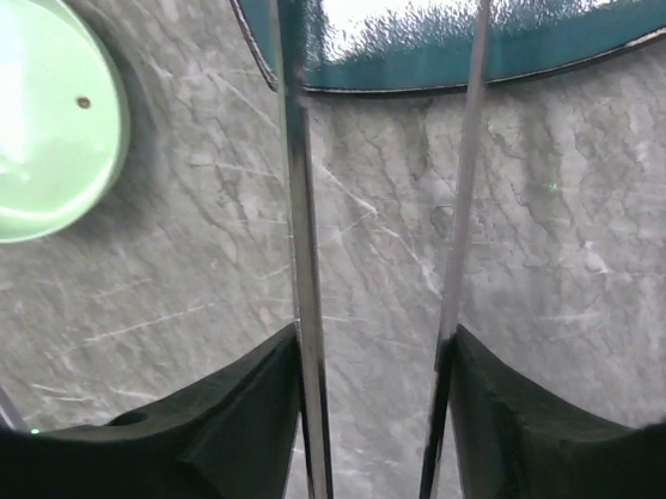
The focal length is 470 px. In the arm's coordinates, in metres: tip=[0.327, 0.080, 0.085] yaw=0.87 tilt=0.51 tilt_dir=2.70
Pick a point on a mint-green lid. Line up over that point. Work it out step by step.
Mint-green lid: pixel (65, 125)
Going straight down, the gripper lands at: (404, 255)
Gap right in the image ~ -0.153 m
Gap up in the image ~ 0.058 m
Image right, in the arm's axes = (cos(yaw), sin(yaw)) = (cos(0.87), sin(0.87)) = (0.645, 0.764)
Image up, in the arm's axes = (-sin(yaw), cos(yaw)) = (-0.764, 0.645)
Move = gap right * image right + gap up * image up = -0.153 * (0.645, 0.764) + 0.058 * (-0.764, 0.645) = (-0.143, -0.079) m
Goal = tip + move = (0.327, 0.080) + (-0.143, -0.079) = (0.184, 0.001) m
Distance to move = sqrt((-0.143)**2 + (-0.079)**2) = 0.163 m
Lined up before moving (within 0.02 m)? 0.163 >= 0.02, so no
